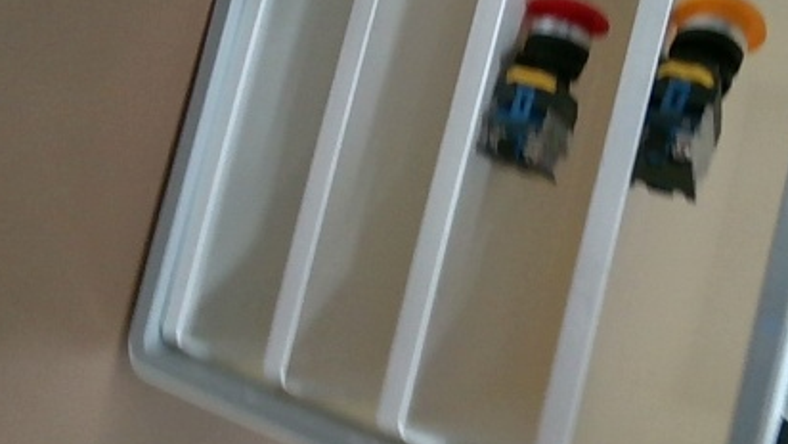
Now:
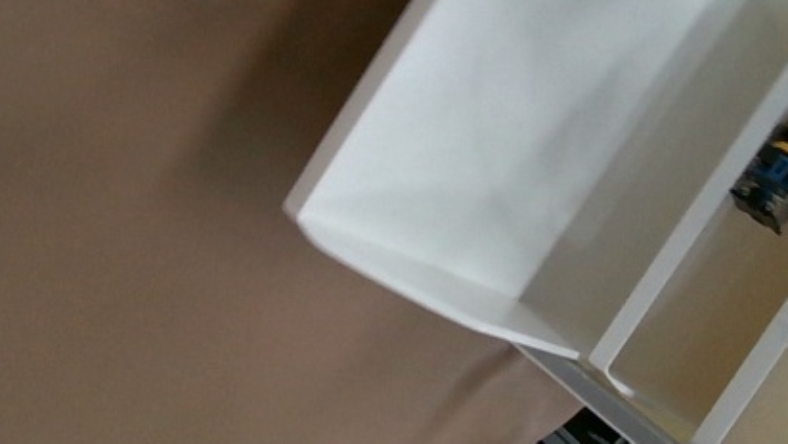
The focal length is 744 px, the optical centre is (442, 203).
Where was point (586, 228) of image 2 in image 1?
[332, 254]
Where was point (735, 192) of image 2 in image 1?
[484, 149]
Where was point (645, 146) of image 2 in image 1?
[369, 130]
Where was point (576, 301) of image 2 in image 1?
[350, 348]
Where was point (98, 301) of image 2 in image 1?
out of view
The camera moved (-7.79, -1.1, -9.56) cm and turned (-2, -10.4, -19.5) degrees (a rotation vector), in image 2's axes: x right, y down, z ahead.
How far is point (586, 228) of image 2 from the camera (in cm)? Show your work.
In image 1: (332, 254)
Lens distortion: small
Corrected for the turn = (332, 254) rotated by (2, 10.4, 19.5) degrees = (459, 211)
Disparity in x = 459 - 586 = -127 px
Pixels from centre = 459 - 442 = 17 px
Depth = (focal length · move right - pixels from centre · move ahead) / disparity = (744 · (-7.79) - 17 · (-9.56)) / (-127) = (-5795.76 - (-162.52)) / (-127) = -5633.24 / (-127) = 44.4 cm
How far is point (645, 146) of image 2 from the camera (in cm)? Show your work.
In image 1: (369, 130)
Lens distortion: small
Corrected for the turn = (369, 130) rotated by (2, 10.4, 19.5) degrees = (535, 107)
Disparity in x = 535 - 645 = -110 px
Pixels from centre = 535 - 442 = 93 px
Depth = (focal length · move right - pixels from centre · move ahead) / disparity = (744 · (-7.79) - 93 · (-9.56)) / (-110) = (-5795.76 - (-889.08)) / (-110) = -4906.68 / (-110) = 44.6 cm
